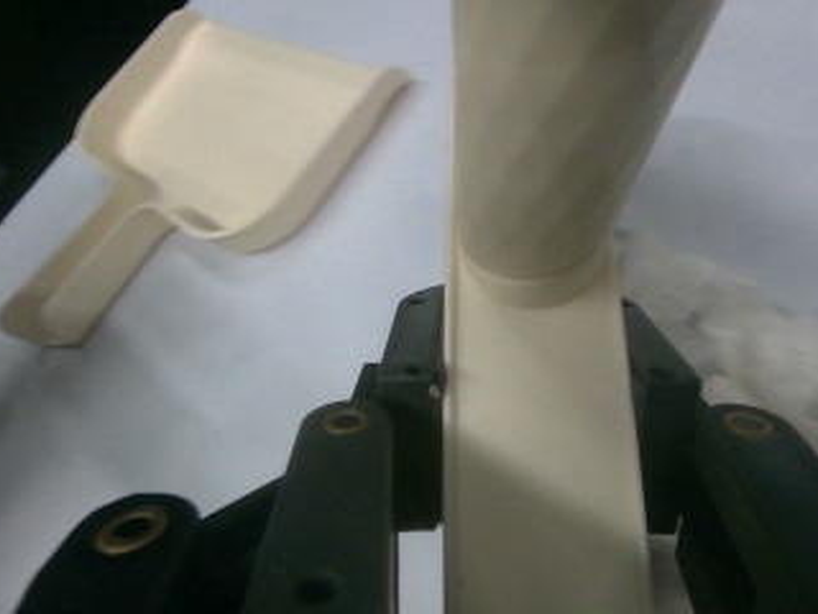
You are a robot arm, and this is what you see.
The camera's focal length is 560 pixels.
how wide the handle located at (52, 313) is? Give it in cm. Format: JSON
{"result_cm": 3.0}

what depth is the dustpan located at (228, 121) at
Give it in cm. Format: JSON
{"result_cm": 27.3}

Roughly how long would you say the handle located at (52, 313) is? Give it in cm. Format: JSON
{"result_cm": 7.8}

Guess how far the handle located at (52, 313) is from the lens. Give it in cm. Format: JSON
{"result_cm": 23.6}

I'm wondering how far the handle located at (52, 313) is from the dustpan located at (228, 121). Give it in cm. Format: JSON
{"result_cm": 11.8}

